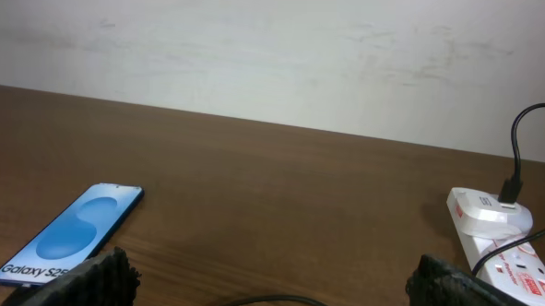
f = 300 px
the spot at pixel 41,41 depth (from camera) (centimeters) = 70.3
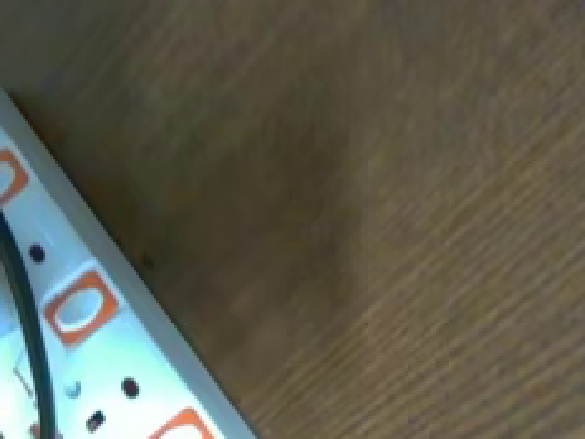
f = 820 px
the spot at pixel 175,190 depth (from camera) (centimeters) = 27.4
